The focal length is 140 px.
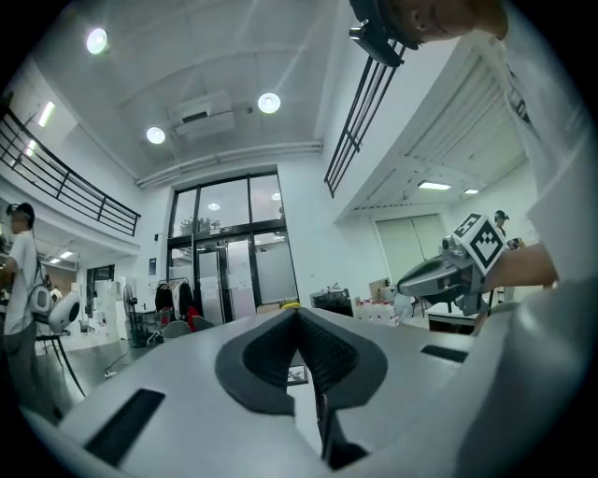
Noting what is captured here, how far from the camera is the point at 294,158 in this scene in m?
4.017

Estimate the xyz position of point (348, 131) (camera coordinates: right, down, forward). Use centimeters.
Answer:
(101.5, -205.7, 220.8)

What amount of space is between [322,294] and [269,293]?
151.2 centimetres

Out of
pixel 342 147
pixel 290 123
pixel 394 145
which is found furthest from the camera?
pixel 290 123

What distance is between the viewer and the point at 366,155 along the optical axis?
1737mm

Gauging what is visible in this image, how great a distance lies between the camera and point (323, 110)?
2.789 metres

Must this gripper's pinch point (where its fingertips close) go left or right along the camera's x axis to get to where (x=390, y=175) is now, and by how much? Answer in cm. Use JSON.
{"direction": "right", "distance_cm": 174.5}

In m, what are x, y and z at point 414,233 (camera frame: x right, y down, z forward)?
(3.738, -0.149, 3.629)

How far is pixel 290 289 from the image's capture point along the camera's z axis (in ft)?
10.543

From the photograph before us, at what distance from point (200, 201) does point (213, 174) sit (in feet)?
3.007

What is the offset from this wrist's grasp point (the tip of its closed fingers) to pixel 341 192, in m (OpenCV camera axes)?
(0.949, -0.998, 2.623)

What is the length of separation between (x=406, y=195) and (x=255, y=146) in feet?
13.902

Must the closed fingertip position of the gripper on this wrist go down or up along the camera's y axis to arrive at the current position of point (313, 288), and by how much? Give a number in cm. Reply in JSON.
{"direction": "down", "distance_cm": 105.7}

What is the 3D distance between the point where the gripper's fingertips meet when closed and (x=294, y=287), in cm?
331.4

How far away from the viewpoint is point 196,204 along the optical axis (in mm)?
3684

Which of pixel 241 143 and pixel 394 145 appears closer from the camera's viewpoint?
pixel 394 145

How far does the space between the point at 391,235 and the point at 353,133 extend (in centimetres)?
285.6

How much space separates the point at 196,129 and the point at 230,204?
2331 millimetres

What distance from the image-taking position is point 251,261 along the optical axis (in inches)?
130.92

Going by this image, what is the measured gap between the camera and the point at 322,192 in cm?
368.8

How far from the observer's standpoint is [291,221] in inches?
133.97

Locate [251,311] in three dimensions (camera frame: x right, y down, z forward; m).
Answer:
(-1.010, 1.715, 3.017)

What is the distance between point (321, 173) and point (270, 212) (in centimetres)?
190.5

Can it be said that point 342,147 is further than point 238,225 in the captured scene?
No

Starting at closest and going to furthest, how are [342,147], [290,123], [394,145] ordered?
[394,145] → [342,147] → [290,123]

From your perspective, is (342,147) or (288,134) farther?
(288,134)

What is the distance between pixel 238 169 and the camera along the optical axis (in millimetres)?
3765
